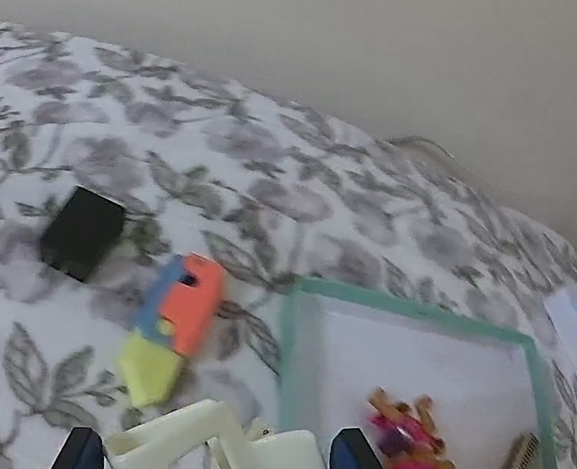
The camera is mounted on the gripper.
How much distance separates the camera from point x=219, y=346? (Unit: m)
Its depth is about 0.294 m.

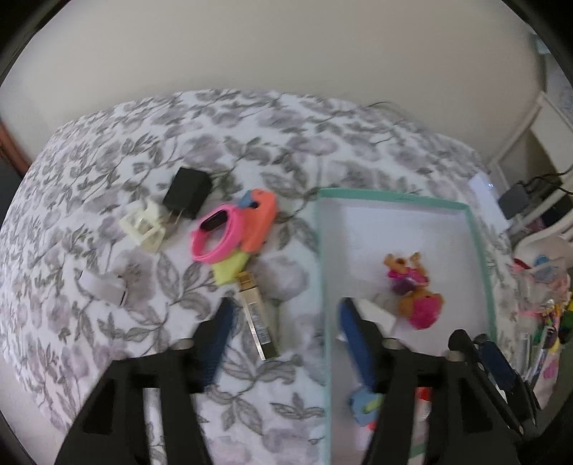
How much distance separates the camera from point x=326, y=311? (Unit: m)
Its depth is about 0.180 m.

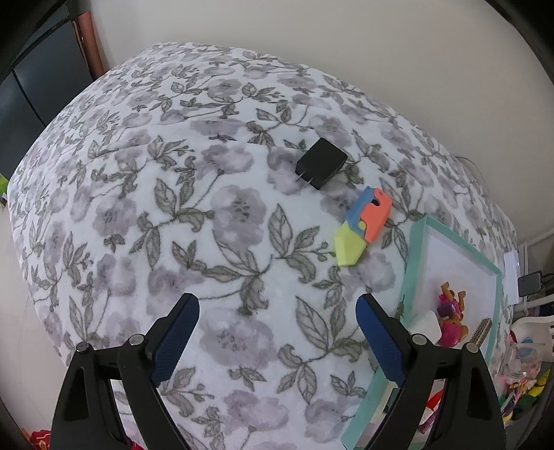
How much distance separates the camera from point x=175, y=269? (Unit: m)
Its depth is about 0.197 m.

